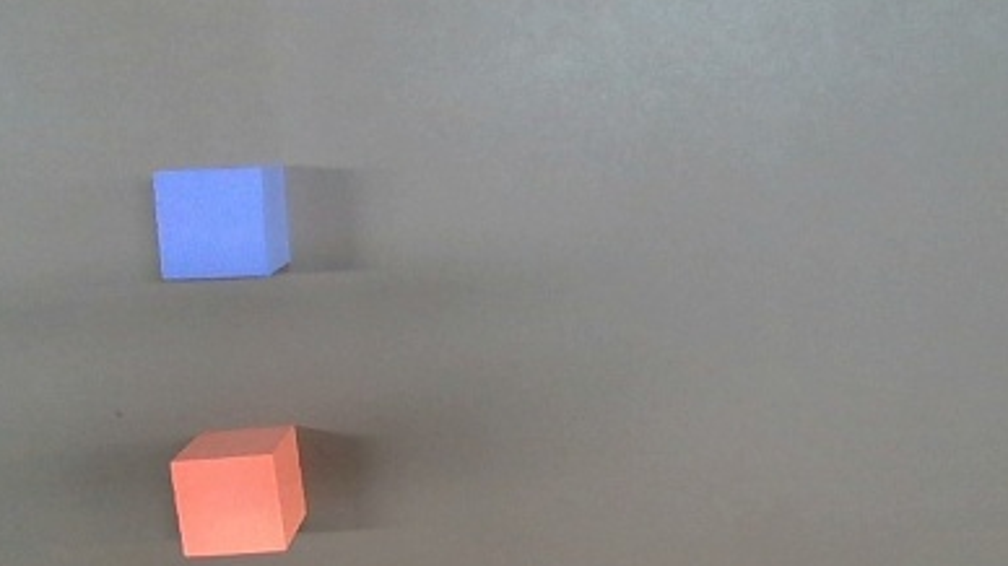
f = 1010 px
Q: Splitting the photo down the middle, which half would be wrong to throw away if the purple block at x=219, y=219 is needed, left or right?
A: left
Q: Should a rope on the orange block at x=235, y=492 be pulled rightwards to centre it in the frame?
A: yes
